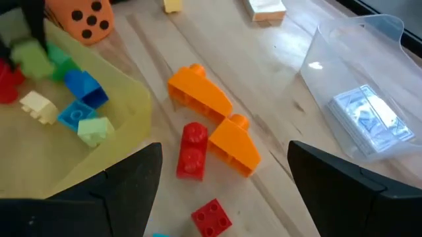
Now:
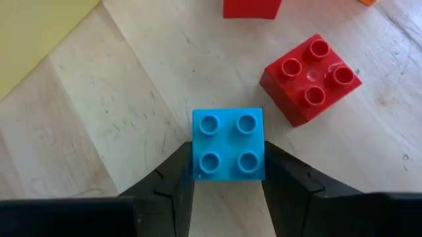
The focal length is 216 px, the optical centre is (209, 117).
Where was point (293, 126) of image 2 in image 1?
out of view
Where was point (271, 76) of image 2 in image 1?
[193, 218]
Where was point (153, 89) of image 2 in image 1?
hidden
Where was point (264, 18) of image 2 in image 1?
[196, 181]
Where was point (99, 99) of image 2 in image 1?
hidden
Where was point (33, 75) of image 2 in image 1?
hidden
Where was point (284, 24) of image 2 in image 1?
[206, 185]
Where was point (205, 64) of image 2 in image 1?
[165, 204]
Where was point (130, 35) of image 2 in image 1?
hidden
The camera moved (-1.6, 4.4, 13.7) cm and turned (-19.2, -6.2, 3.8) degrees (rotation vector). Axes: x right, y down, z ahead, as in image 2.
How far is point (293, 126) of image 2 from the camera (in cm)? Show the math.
Match in image 1: out of view, so can't triangulate
Depth ~ 10.8 cm
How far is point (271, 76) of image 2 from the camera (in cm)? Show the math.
Match in image 1: (193, 218)
Lens distortion: small
With the camera's turn undone = (193, 218) rotated by (19.2, 6.2, -3.8) degrees = (221, 139)
Parallax in y = 139 - 76 = 63 px
Pixels from centre = 139 - 117 = 22 px
Depth = (focal length * move down - pixels from centre * move ahead) / parallax = (216 * 4.4 - 22 * 13.7) / 63 = (950.4 - 301.4) / 63 = 649 / 63 = 10.3 cm
